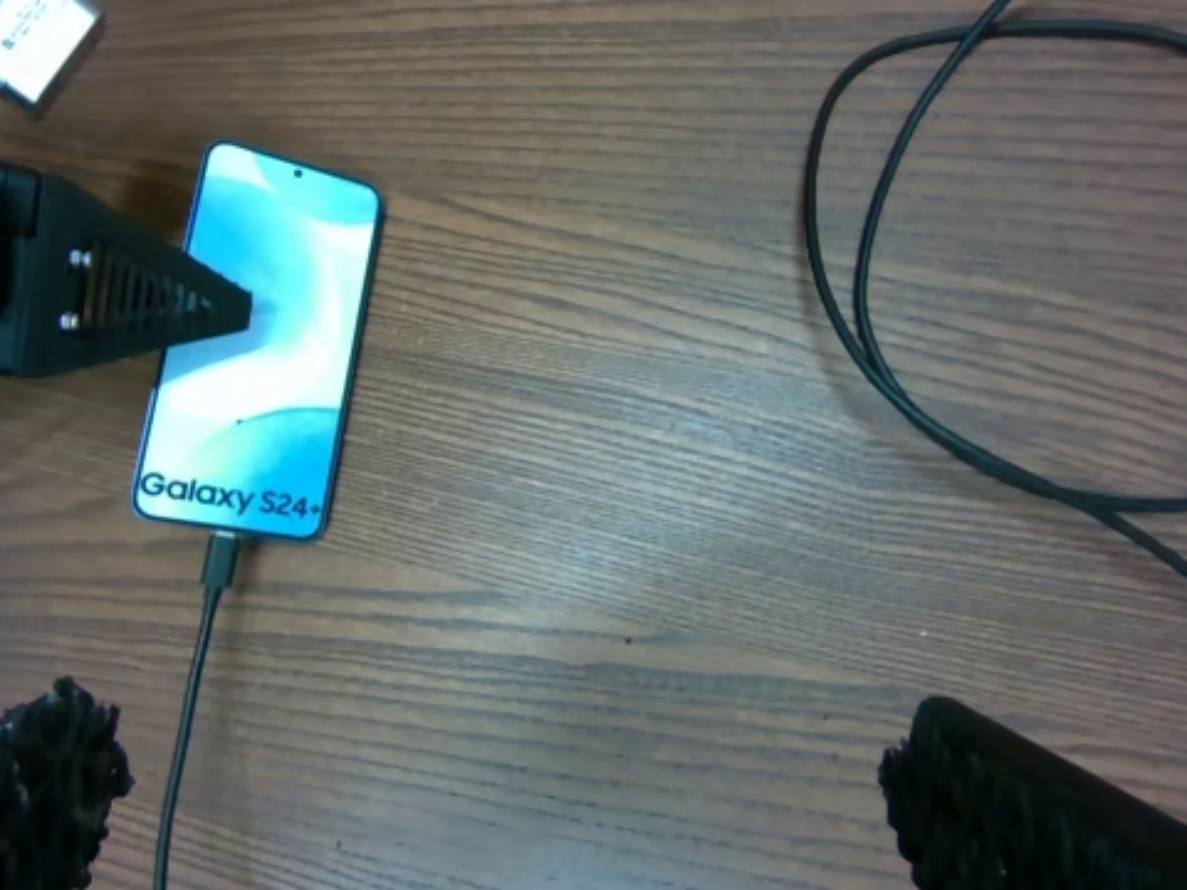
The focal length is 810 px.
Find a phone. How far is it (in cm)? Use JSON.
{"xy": [243, 433], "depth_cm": 33.1}
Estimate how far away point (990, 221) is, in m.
0.32
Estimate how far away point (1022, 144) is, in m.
0.32
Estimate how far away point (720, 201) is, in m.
0.34
